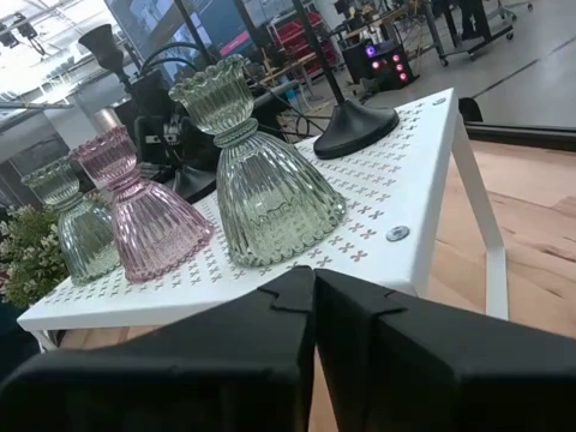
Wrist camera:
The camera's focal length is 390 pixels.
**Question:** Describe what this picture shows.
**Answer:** A robot's black gripper is in front of a white perforated stand holding ribbed glass pieces in green and pink, with a workshop or lab space behind it.

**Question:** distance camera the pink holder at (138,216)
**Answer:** 0.8 ft.

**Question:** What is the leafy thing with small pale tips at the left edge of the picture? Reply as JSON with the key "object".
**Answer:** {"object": "plant"}

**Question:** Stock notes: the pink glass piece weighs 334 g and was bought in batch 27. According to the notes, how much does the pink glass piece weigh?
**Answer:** 334 g

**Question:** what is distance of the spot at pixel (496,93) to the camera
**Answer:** 11.3 ft.

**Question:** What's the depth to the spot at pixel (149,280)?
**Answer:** 0.8 ft.

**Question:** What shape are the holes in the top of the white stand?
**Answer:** Small X or cross shapes

